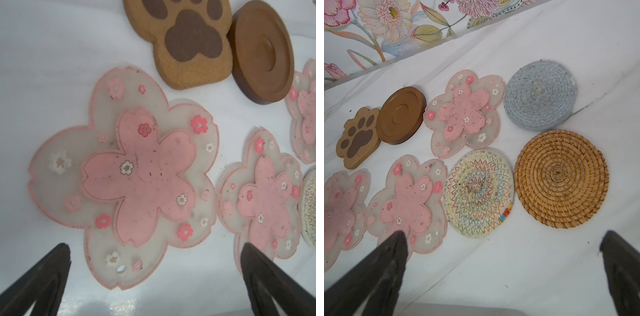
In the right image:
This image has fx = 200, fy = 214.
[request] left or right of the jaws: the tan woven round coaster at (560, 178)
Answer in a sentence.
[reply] Pretty sure it's right.
